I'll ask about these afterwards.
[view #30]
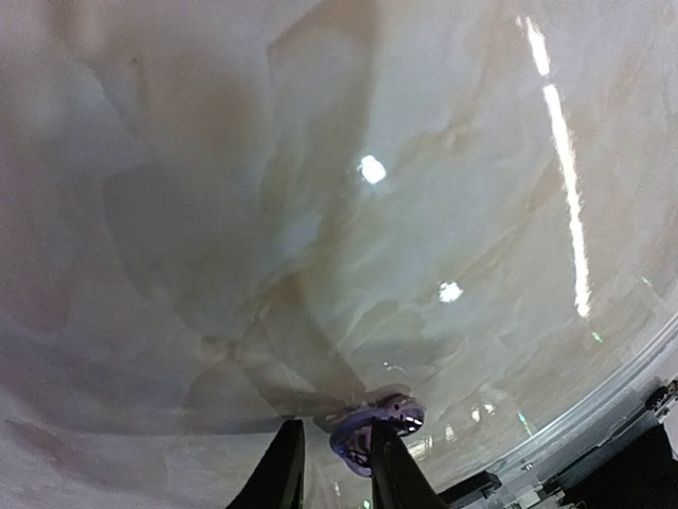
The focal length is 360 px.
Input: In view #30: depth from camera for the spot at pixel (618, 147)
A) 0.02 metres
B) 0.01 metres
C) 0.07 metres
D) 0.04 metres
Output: C
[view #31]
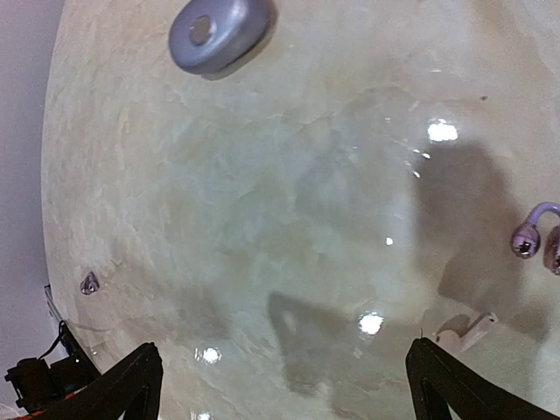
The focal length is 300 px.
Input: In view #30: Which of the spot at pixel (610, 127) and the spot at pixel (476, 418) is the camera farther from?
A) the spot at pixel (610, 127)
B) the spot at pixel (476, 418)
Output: B
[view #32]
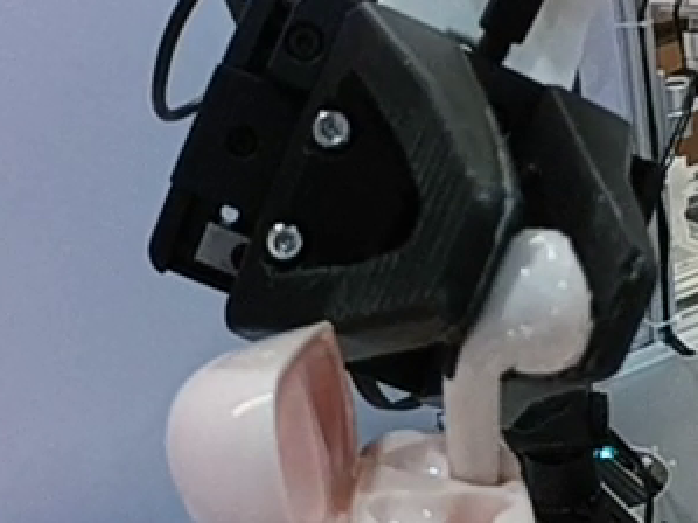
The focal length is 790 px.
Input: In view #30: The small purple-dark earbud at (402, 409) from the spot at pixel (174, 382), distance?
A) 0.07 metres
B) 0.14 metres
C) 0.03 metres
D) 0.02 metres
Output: A
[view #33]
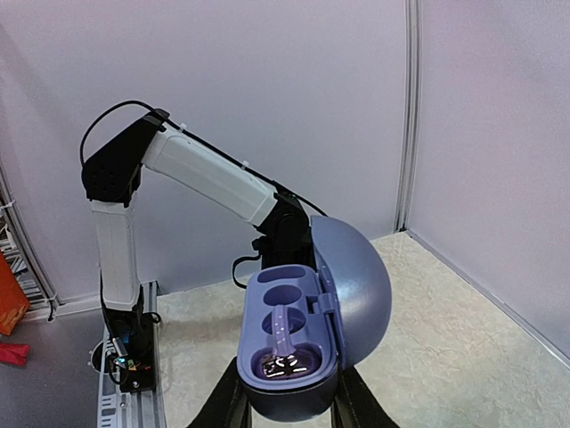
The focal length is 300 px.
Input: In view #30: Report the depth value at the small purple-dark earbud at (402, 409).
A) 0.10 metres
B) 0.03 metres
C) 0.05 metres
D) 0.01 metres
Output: A
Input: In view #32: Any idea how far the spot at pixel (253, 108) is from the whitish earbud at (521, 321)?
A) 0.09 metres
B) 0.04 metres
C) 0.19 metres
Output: A
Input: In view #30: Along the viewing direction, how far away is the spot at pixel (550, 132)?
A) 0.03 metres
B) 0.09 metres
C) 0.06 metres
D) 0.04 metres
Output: C
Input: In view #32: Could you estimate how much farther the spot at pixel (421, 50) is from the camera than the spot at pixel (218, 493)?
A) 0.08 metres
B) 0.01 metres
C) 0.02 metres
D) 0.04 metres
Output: D
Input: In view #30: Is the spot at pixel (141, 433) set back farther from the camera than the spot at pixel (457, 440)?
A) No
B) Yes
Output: A
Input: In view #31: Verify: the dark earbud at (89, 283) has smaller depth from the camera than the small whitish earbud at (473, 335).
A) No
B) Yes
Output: A
